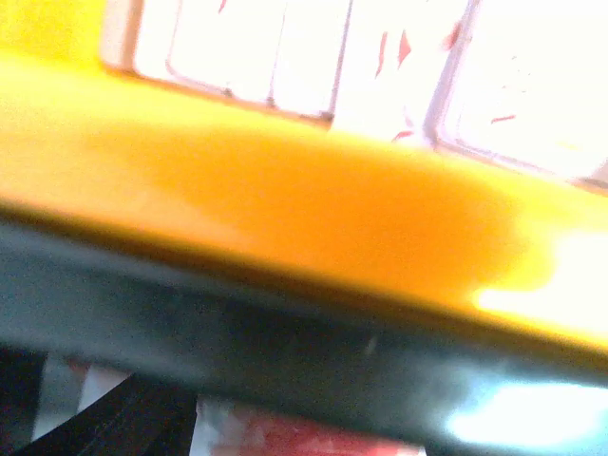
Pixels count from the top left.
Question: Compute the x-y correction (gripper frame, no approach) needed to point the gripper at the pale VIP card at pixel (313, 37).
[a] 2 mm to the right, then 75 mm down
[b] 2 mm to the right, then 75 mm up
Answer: [b]

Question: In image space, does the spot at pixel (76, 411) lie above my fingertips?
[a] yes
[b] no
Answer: [b]

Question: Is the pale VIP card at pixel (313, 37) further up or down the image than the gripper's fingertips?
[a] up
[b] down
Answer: [a]

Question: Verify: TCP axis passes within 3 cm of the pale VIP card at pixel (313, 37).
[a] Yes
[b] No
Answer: [b]

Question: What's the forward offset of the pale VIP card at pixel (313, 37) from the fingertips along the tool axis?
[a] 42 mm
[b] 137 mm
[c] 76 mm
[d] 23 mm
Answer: [d]

